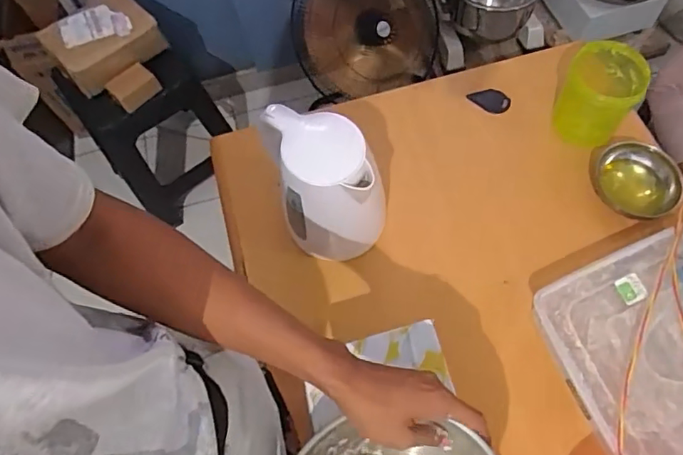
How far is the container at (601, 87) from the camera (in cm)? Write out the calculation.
Endpoints: (594, 41), (594, 147)
True span: about 17.5 cm
Span in pixels = 147 - 41 = 106 px
Focal length: about 530 px
Depth = focal length * true span / span in pixels = 530 * 17.5 / 106 = 87.5 cm
